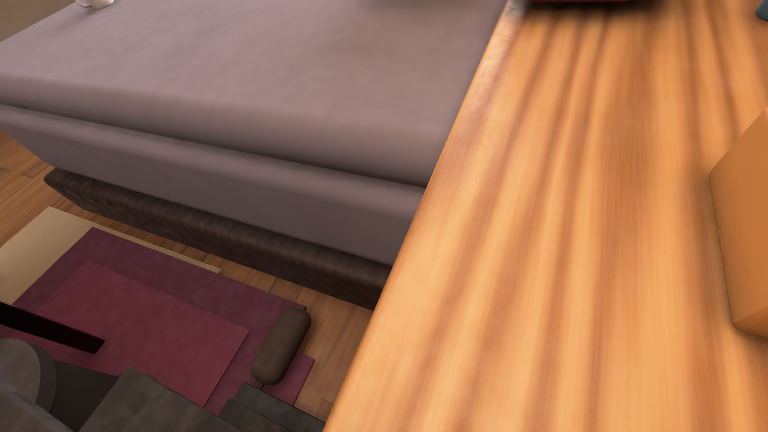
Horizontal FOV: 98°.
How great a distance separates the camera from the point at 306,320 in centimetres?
117.6

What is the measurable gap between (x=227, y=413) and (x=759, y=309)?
1138 millimetres

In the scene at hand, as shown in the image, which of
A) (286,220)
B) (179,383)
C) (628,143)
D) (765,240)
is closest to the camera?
(765,240)

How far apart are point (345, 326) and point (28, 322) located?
99.6 centimetres

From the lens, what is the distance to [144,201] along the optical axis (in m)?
1.327

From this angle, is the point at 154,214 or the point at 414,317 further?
the point at 154,214

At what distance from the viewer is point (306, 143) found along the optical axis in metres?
0.667

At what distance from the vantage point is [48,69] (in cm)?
103.1

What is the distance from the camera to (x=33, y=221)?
1818 millimetres

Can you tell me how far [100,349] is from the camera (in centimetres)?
127.1

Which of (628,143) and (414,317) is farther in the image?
(628,143)

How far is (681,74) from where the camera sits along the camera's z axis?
1.515 feet

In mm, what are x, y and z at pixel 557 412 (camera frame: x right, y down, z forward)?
(133, 151, 257)

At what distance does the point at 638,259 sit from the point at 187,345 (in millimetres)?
1388

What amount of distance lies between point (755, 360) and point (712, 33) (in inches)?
19.84

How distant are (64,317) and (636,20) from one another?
206.5 centimetres

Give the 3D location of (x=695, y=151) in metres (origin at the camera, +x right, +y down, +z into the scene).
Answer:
(0.354, -0.073, 0.382)

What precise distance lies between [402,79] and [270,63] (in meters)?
0.356

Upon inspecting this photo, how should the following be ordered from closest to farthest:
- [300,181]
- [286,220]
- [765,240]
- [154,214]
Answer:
[765,240] → [300,181] → [286,220] → [154,214]

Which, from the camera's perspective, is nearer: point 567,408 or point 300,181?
point 567,408

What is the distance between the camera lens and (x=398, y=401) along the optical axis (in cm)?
27.9

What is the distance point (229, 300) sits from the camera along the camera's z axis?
4.325 feet

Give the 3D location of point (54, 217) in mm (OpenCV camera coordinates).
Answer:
(-1778, 8, 1810)
